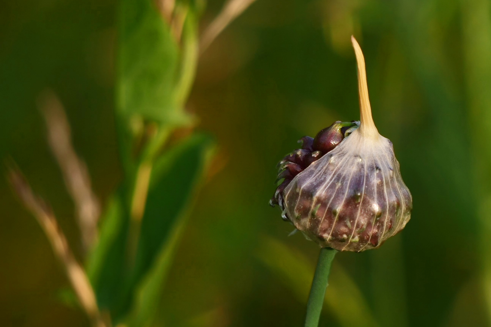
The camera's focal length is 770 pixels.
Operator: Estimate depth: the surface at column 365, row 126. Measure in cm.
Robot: Maybe 15.4 cm.
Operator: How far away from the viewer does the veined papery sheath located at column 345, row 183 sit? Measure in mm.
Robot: Approximately 152 mm.
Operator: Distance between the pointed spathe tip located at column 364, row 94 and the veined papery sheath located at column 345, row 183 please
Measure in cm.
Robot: They're about 1.8 cm apart.
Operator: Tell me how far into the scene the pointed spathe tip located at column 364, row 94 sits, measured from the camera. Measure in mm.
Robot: Estimated at 145 mm.
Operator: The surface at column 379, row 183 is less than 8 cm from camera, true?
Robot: no
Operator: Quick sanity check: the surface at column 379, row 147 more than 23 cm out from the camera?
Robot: no
